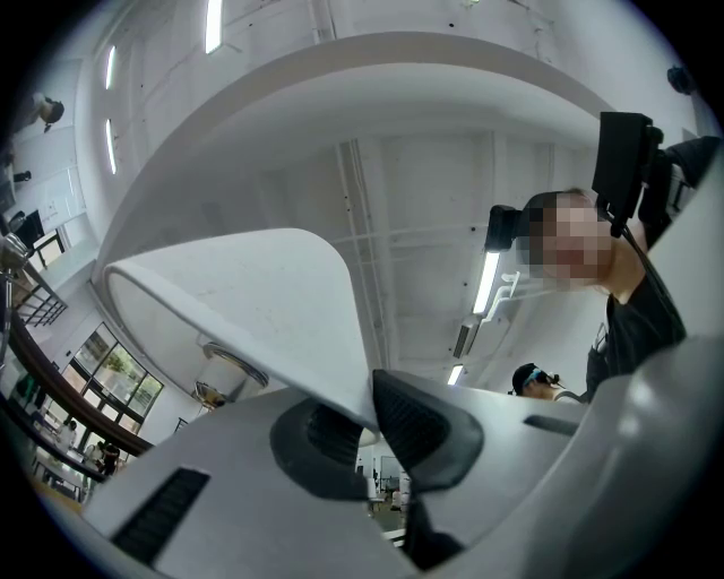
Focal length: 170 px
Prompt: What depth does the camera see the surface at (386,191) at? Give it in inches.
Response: Around 74.1 in.

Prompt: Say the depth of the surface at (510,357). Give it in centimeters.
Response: Around 311.0 cm.

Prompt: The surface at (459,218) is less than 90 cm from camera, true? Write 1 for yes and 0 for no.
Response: 0

